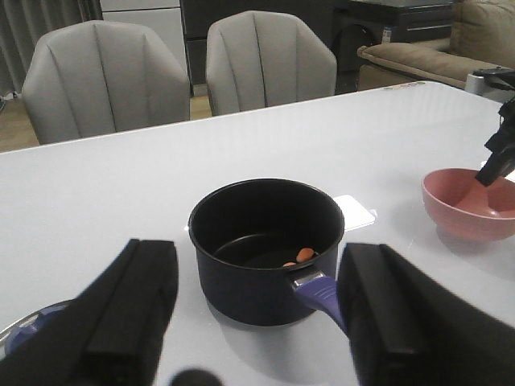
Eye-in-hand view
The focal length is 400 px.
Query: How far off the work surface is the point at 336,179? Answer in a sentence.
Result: Its height is 0.000m.
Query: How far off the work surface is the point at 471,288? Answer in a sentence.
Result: It's 0.000m up.
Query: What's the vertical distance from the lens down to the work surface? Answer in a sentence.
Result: The camera is at 0.338m.
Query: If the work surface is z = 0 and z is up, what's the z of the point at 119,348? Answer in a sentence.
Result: It's 0.274m up.
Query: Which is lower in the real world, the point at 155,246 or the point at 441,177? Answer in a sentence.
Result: The point at 441,177 is lower.
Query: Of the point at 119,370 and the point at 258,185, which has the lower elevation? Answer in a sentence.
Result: It's the point at 258,185.
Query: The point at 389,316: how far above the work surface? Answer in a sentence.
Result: It's 0.268m up.
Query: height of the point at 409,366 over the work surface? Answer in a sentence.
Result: Its height is 0.265m.
